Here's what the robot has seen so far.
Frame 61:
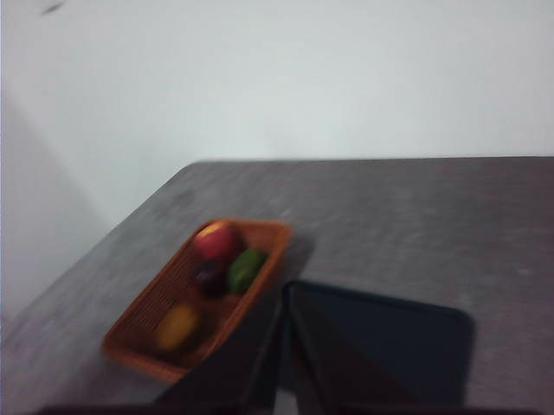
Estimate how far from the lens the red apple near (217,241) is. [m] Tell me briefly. Looks like 0.639 meters.
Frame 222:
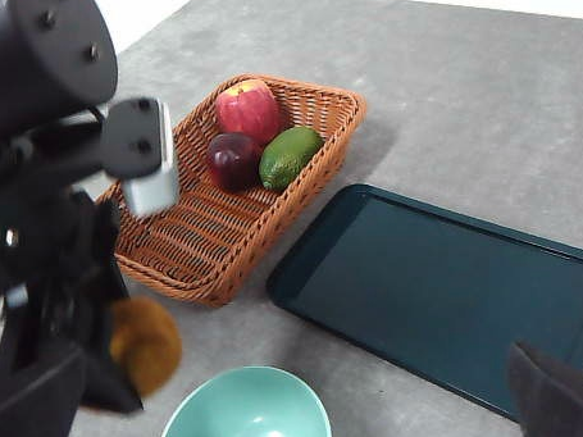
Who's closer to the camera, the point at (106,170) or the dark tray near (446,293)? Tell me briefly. The point at (106,170), it seems.
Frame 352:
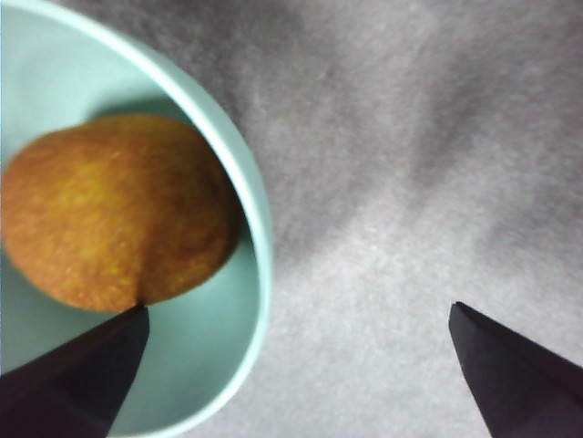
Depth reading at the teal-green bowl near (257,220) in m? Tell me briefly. I'd say 0.086 meters.
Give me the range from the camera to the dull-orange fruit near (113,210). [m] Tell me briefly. Somewhere near 0.103 meters.
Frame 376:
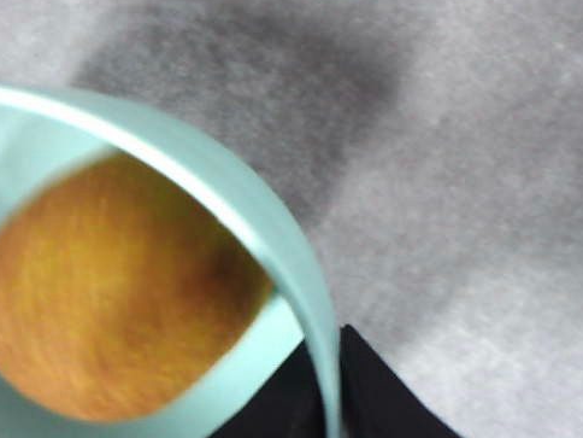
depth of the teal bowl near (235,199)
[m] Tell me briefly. About 0.085 meters from the camera.
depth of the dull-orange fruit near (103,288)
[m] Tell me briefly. Looks like 0.108 meters.
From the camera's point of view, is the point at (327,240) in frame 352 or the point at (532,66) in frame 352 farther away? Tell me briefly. The point at (327,240) in frame 352 sits farther back.
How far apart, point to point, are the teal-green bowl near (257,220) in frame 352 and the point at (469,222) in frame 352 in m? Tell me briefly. About 0.082 meters apart.
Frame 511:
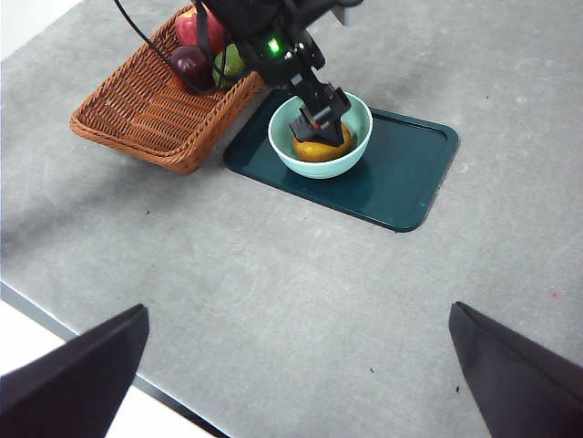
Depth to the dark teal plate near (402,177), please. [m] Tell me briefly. Looks like 0.485 meters.
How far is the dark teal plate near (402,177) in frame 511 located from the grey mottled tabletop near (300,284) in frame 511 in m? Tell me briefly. Around 0.175 meters, point to point.
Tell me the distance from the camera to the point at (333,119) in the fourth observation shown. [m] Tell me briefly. Maybe 0.135 meters.
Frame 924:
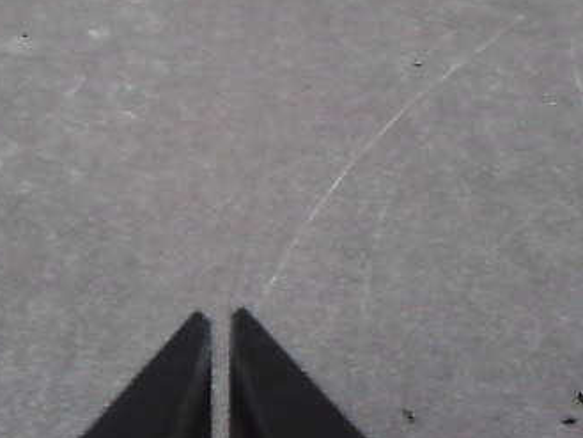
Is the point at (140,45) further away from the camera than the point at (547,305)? yes
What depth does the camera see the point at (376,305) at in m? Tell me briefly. The point at (376,305) sits about 0.306 meters away.
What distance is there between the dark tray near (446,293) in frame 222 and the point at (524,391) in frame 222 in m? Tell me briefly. I get 0.385 meters.
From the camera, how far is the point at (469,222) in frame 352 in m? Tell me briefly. Close to 0.136 meters.
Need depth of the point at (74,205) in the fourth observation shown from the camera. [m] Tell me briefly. 0.114 meters.
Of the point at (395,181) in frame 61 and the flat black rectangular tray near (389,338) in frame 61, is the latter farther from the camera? no
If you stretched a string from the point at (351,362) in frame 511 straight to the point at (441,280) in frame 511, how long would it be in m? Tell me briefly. About 0.123 meters, straight-line.
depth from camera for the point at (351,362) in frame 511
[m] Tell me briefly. The depth is 0.382 meters.
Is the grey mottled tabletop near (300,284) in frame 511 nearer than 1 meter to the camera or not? yes
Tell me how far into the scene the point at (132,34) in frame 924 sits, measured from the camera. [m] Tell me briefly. That's 0.451 meters.
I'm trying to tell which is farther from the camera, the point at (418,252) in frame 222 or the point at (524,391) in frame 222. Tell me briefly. The point at (418,252) in frame 222 is the farther one.
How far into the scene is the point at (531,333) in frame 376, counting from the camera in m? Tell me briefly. That's 0.139 meters.
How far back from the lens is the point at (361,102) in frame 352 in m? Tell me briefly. About 0.128 meters from the camera.
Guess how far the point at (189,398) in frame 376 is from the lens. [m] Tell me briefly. It's roughly 0.145 meters from the lens.
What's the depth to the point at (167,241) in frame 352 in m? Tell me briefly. That's 0.107 meters.
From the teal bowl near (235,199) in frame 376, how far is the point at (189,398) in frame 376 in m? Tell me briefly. Around 0.080 meters, point to point.
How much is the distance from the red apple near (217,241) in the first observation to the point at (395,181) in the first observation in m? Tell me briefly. About 0.360 meters.
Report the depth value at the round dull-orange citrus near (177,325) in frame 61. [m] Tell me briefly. I'd estimate 0.539 meters.
